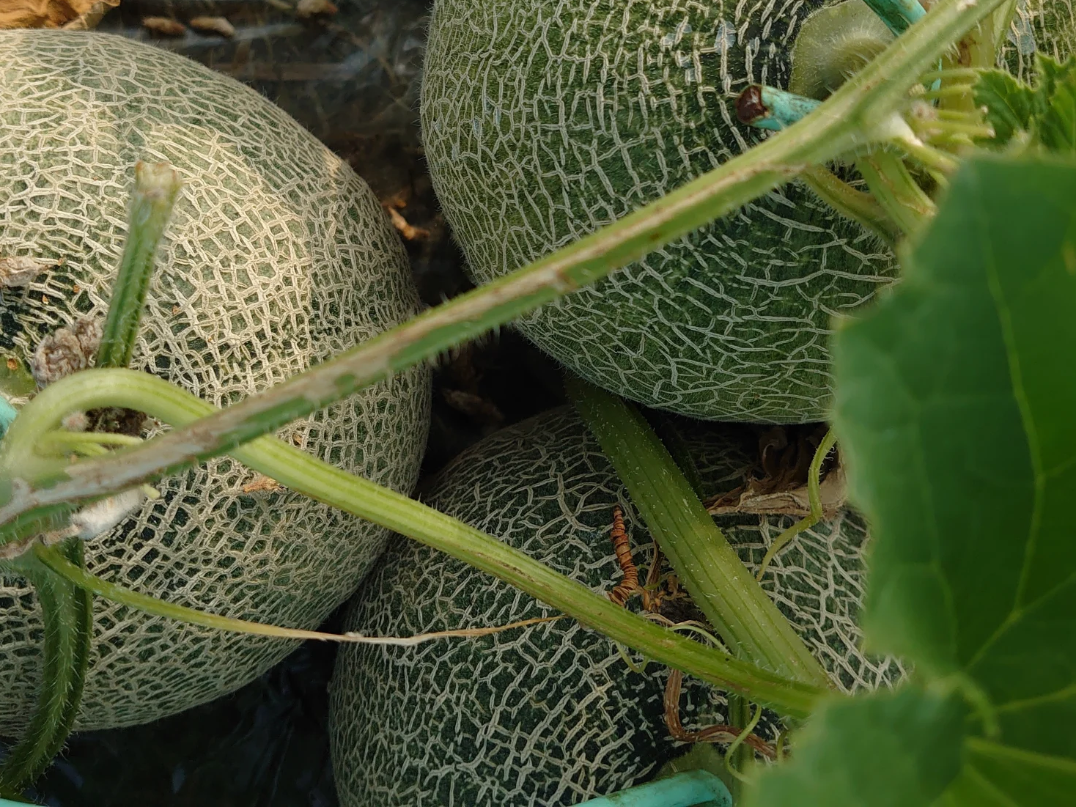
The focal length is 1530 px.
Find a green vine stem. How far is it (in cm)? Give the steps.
Pixel: (401, 521)
Edge pixels: (49, 386), (811, 697)
Apparent size = sqrt((811 - 49)^2 + (697 - 386)^2) = 823 px
Physical size ≈ 14.8 cm
Distance from the camera = focal length * physical size / apparent size = 1530 * 14.8 / 823 = 27.5 cm
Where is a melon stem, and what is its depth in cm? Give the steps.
Pixel: (694, 537)
Edge pixels: (571, 373), (823, 687)
Apparent size = sqrt((823 - 571)^2 + (687 - 373)^2) = 403 px
Physical size ≈ 9.3 cm
Distance from the camera = focal length * physical size / apparent size = 1530 * 9.3 / 403 = 35.3 cm
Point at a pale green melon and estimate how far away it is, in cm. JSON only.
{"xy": [662, 68], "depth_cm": 31.7}
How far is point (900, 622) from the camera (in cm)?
21.1
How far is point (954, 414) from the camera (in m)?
0.209
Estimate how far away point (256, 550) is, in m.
0.338
